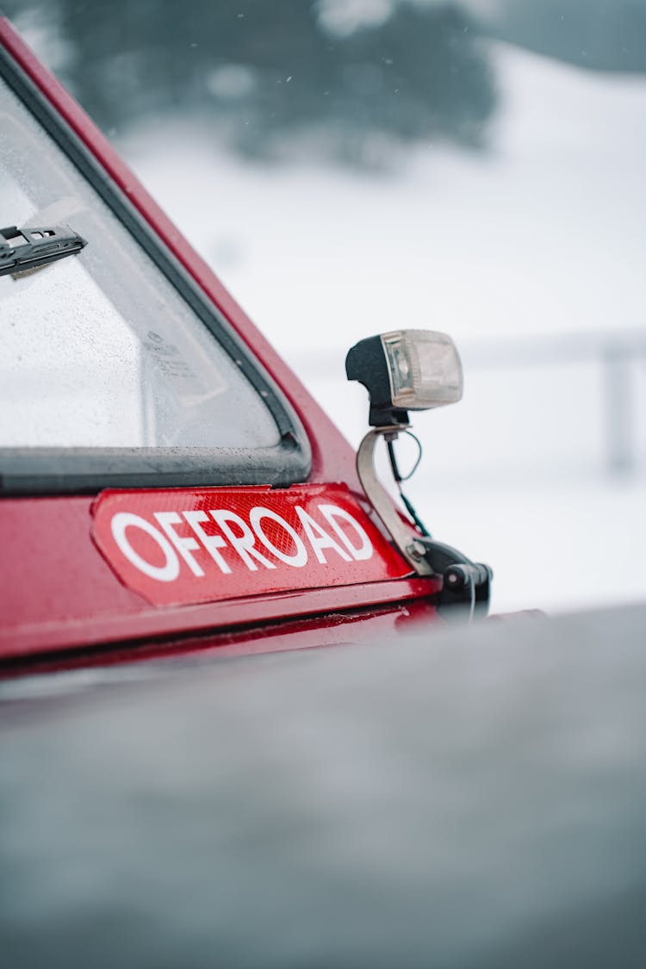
How wide is the black light housing at x=406, y=373, so I know how far to open the claw? Use cm. Format: JSON
=> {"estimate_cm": 9}
depth from camera for the metal light bracket at x=386, y=500
Use cm. Format: JSON
=> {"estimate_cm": 127}
Tell me the distance from the viewpoint to the black light housing at x=406, y=373. Use cm. Format: JSON
=> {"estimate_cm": 116}
So how long's the metal light bracket at x=386, y=500? Use cm. Format: JSON
=> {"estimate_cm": 12}
need distance the black light housing at x=406, y=373 to the metal light bracket at x=386, y=500
Use cm. Format: JSON
=> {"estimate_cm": 15}
